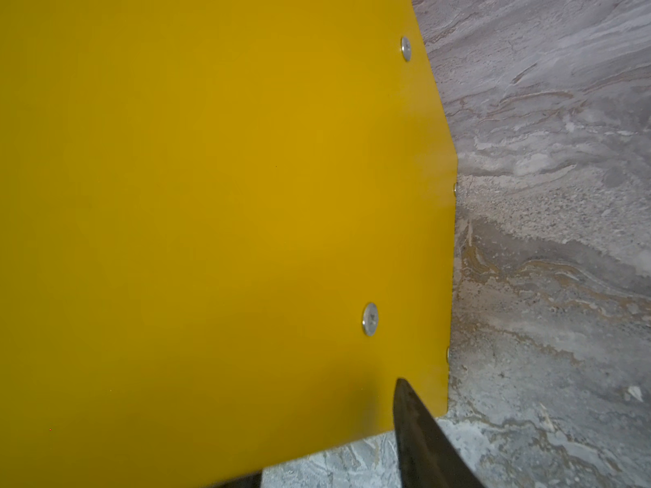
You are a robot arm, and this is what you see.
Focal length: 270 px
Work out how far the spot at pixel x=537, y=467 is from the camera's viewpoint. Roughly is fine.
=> around 16 centimetres
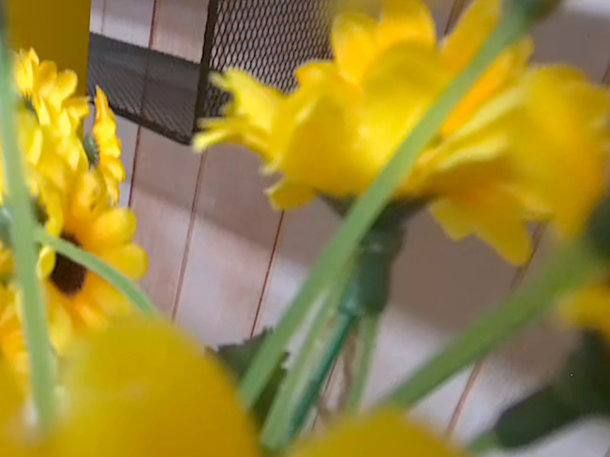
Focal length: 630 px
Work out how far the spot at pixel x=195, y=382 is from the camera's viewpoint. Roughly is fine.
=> around 5 centimetres
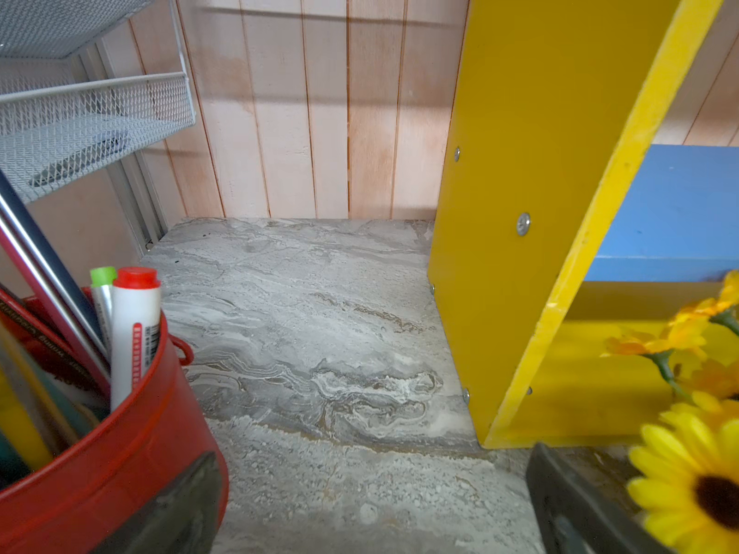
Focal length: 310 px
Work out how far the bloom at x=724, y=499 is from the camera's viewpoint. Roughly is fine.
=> around 7 centimetres
